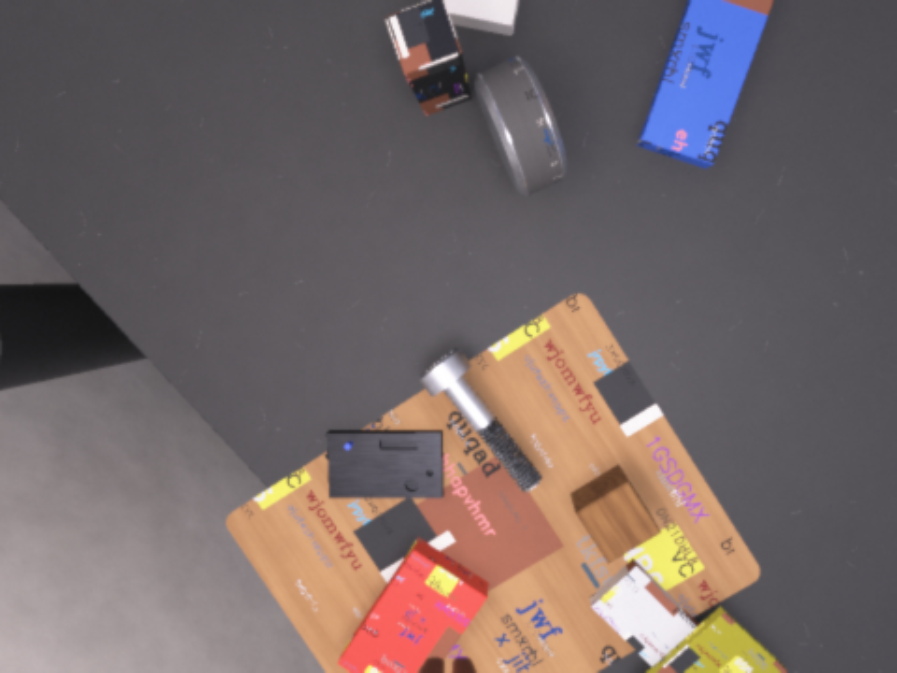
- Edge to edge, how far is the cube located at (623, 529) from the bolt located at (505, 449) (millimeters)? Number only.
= 29
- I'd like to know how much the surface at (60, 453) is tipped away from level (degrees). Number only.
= 90
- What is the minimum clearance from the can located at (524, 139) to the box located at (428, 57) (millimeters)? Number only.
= 5
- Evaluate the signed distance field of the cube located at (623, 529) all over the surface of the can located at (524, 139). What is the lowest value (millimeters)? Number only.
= 211
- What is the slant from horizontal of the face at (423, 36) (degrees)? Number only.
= 0
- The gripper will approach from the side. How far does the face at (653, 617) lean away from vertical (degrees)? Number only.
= 90
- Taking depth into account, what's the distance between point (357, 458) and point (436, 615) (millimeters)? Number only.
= 133
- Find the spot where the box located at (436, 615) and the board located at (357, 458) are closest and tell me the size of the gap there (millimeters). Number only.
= 34
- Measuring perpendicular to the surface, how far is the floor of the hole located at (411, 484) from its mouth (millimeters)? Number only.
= 5
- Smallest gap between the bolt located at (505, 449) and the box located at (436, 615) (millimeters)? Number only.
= 82
